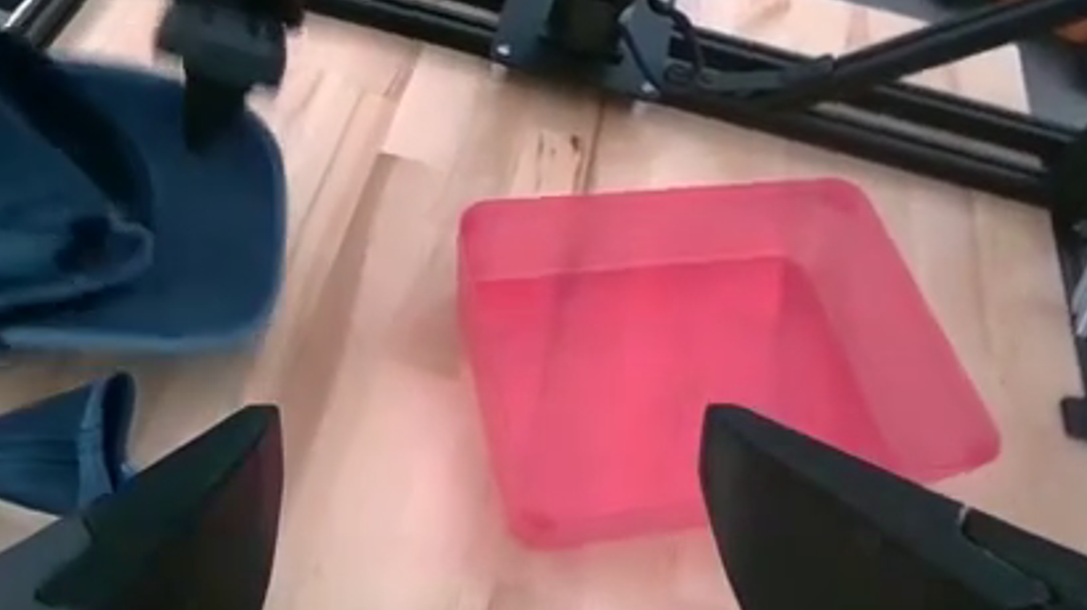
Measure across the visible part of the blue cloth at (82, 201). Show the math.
Physical size ≈ 16.2 cm
Opposite edges: (77, 64), (88, 350)
Apparent size = √((88 - 77)² + (350 - 64)²) = 286 px
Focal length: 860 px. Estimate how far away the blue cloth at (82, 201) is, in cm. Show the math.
Distance = focal length · physical size / apparent size = 860 · 16.2 / 286 = 48.7 cm
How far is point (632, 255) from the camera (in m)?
0.546
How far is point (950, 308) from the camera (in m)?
0.566
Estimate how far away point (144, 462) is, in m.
0.451
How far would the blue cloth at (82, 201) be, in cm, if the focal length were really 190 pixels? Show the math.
Distance = focal length · physical size / apparent size = 190 · 16.2 / 286 = 10.8 cm
